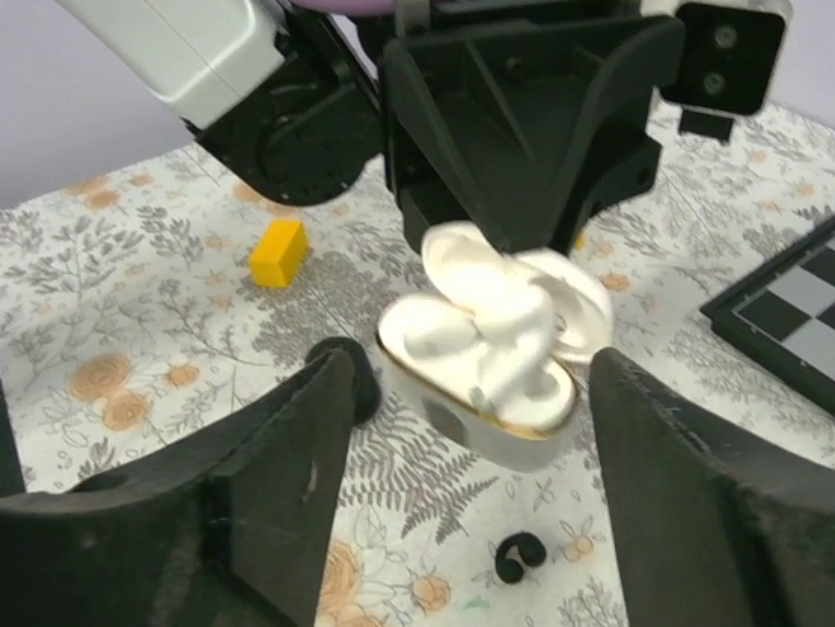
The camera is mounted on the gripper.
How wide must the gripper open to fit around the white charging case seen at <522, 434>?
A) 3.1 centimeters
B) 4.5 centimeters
B
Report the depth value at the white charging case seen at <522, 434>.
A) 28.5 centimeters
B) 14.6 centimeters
B
